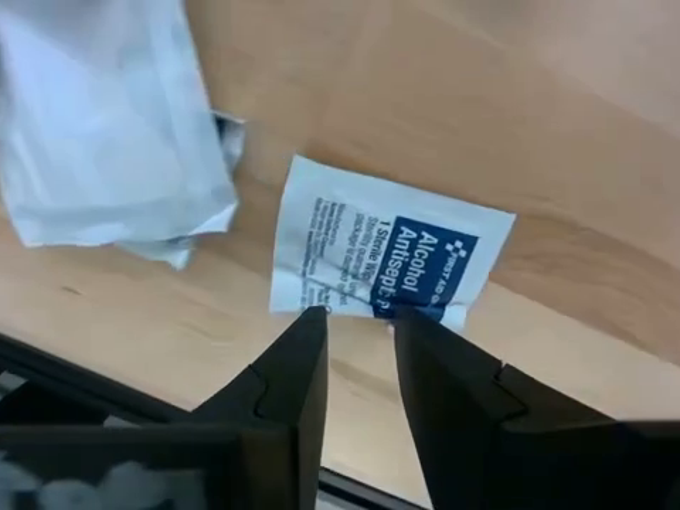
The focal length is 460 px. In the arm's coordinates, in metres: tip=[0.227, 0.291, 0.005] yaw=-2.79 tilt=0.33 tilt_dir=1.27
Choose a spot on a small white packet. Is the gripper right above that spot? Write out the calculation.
Small white packet: pixel (384, 247)
Spot straight below the gripper: (377, 304)
Offset right in the image ≈ 0.000 m
Offset up in the image ≈ 0.017 m
Image right, in the arm's axes = (cos(yaw), sin(yaw)) = (cos(-2.79), sin(-2.79)) = (-0.939, -0.344)
Image up, in the arm's axes = (-sin(yaw), cos(yaw)) = (0.344, -0.939)
Move = offset right × image right + offset up × image up = 0.000 × (-0.939, -0.344) + 0.017 × (0.344, -0.939) = (0.006, -0.016) m
New position = tip + move = (0.227, 0.291) + (0.006, -0.016) = (0.233, 0.275) m
Length of the move = √(0.006² + (-0.016)²) = 0.017 m
Lined up (within 0.02 m)? 0.017 < 0.02, so yes
